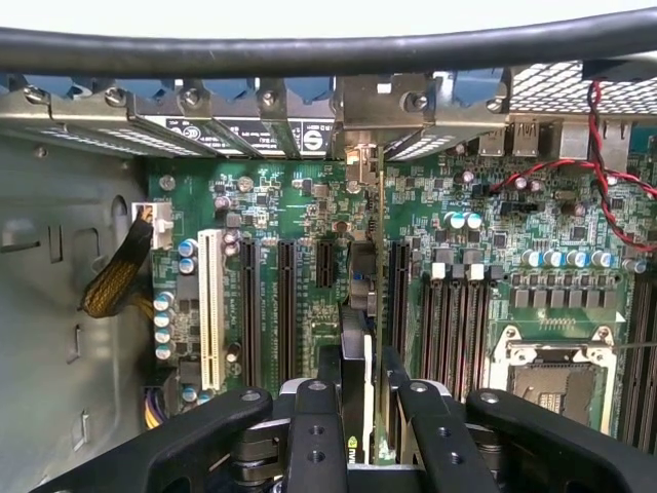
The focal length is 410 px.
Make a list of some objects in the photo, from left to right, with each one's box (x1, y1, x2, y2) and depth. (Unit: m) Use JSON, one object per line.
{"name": "black power cable", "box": [0, 8, 657, 78], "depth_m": 0.067}
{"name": "black power cable", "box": [80, 207, 153, 318], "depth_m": 0.154}
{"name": "green computer motherboard", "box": [148, 155, 657, 434], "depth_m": 0.229}

